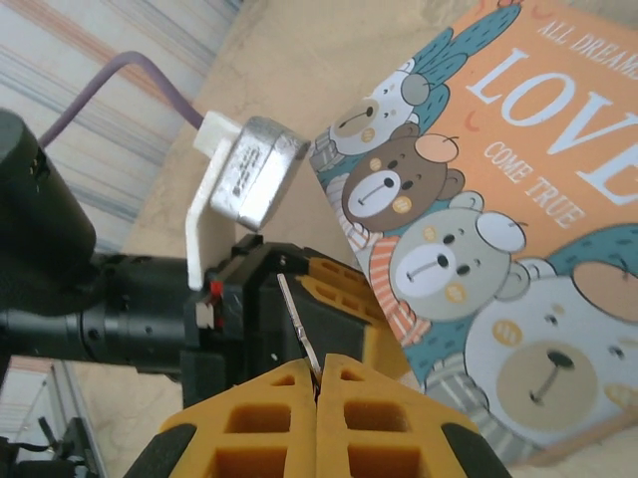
The scene depth at the spot at (374, 355) is 15.9 centimeters.
The scene depth at the spot at (337, 271) is 20.7 centimeters.
The scene depth at the spot at (248, 370) is 16.4 centimeters.
